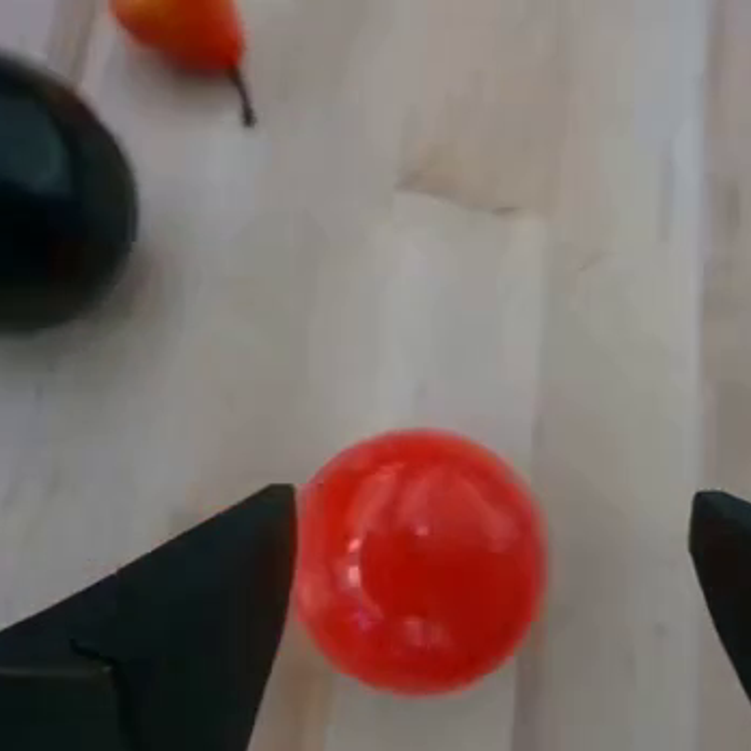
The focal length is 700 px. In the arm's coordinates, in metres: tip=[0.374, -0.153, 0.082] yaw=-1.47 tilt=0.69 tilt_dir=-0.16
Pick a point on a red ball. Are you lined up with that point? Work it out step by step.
Red ball: at (419, 581)
Spot straight below the gripper: (463, 533)
Gap right in the image ≈ -0.008 m
Gap up in the image ≈ -0.008 m
Image right, in the arm's axes = (cos(yaw), sin(yaw)) = (cos(-1.47), sin(-1.47)) = (0.101, -0.995)
Image up, in the arm's axes = (-sin(yaw), cos(yaw)) = (0.995, 0.101)
Move = gap right · image right + gap up · image up = -0.008 · (0.101, -0.995) + (-0.008) · (0.995, 0.101) = (-0.009, 0.007) m
Target = tip + move = (0.374, -0.153) + (-0.009, 0.007) = (0.365, -0.146) m
Length of the move = √((-0.009)² + 0.007²) = 0.011 m
Lined up (within 0.02 m)? 0.011 < 0.02, so yes
